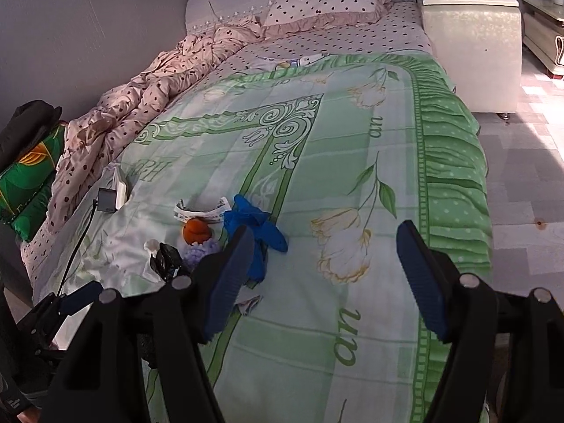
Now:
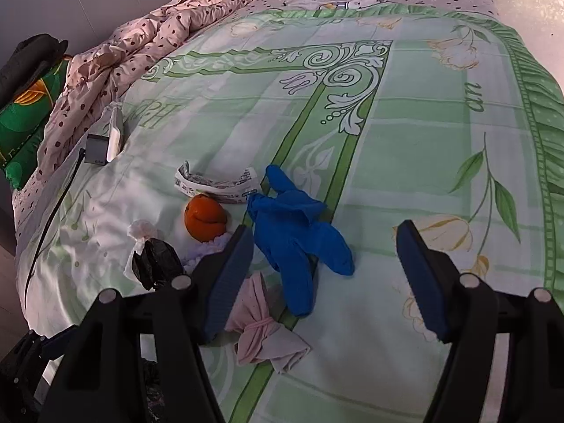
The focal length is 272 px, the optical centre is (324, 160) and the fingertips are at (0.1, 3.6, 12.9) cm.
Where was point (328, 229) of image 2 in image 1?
[271, 227]
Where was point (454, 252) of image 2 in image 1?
[347, 229]
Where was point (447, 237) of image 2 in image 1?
[344, 221]
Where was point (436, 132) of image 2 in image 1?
[344, 158]
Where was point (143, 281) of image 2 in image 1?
[159, 272]
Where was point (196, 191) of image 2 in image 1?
[189, 217]
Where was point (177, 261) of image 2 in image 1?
[180, 257]
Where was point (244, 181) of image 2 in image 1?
[220, 206]
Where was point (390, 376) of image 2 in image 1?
[310, 307]
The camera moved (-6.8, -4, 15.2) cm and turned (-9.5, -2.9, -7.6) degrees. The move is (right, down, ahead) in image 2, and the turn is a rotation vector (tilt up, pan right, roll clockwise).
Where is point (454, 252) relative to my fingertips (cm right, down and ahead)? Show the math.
Match in image 1: (347, 229)
Lens distortion: too large to triangulate
Estimated depth ≈ 19.9 cm
Right of the camera ≈ 10.9 cm
Down from the camera ≈ 7.7 cm
From the fingertips = (right, down, depth) - fingertips = (10.9, 7.7, 19.9) - (0.1, 3.6, 12.9) = (10.8, 4.1, 7.0) cm
Between the fingers? no
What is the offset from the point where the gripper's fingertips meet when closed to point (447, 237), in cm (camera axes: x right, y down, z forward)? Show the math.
Match in image 1: (344, 221)
Lens distortion: too large to triangulate
Estimated depth ≈ 20.9 cm
Right of the camera ≈ 10.6 cm
Down from the camera ≈ 6.6 cm
From the fingertips = (right, down, depth) - fingertips = (10.6, 6.6, 20.9) - (0.1, 3.6, 12.9) = (10.5, 3.0, 8.0) cm
Between the fingers? no
